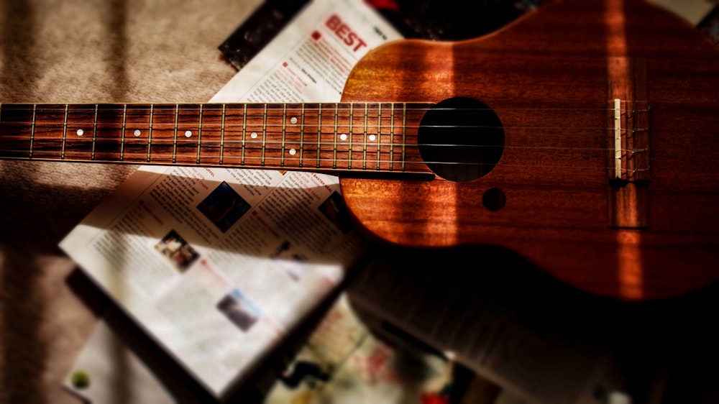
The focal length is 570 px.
Which would need a longer box to fit in, the guitar bridge or the fret wire at x=364, y=141?
[A] the fret wire [B] the guitar bridge

B

How far from the camera would you say the small inset photograph at x=223, y=206 is?
[A] 81 centimetres [B] 148 centimetres [C] 44 centimetres [D] 24 centimetres

C

